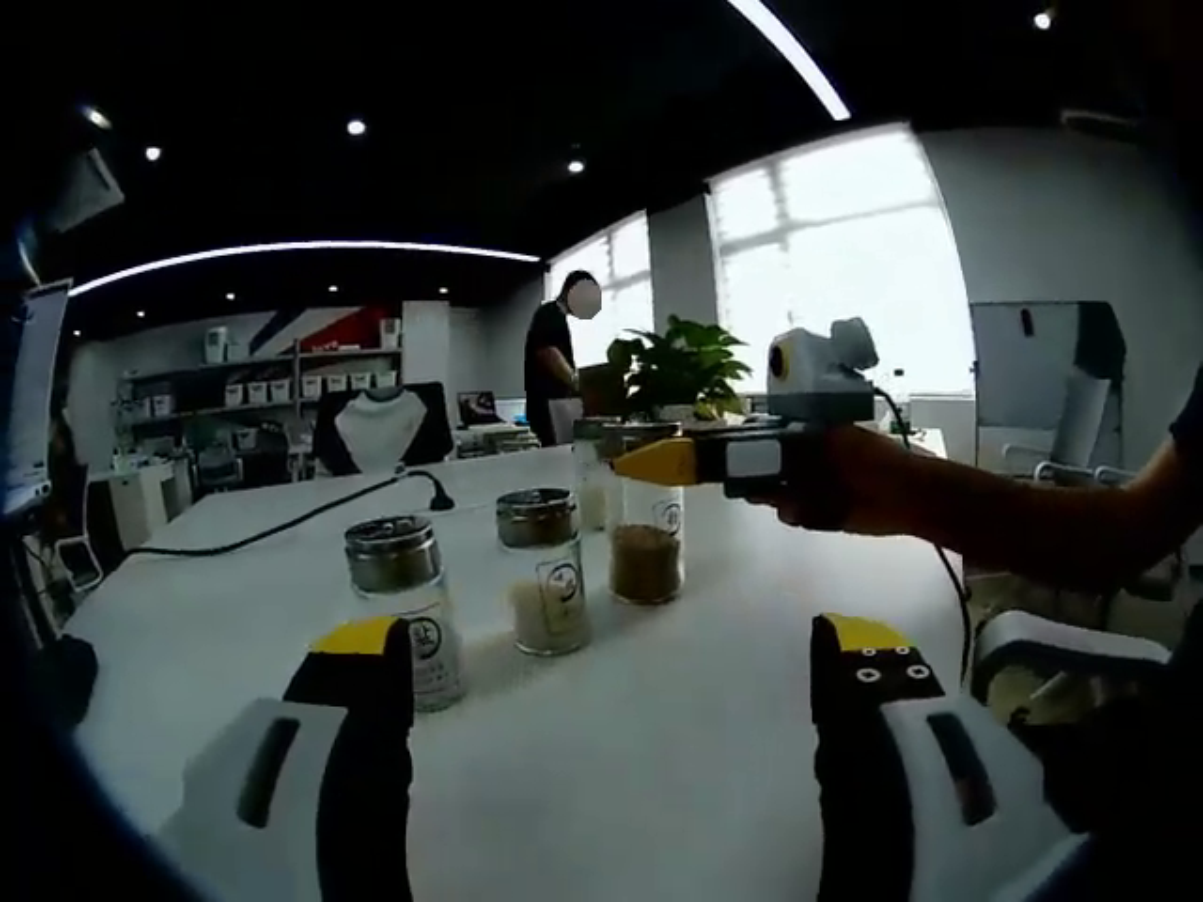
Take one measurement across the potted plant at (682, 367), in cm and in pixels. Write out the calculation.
Physical span ≈ 37.3 cm
Opposite edges: (609, 365), (748, 370)
Span in the image = √((748 - 609)² + (370 - 365)²) = 139 px
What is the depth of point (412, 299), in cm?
450.9
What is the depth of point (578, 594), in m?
0.203
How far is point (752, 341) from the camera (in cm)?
250.4
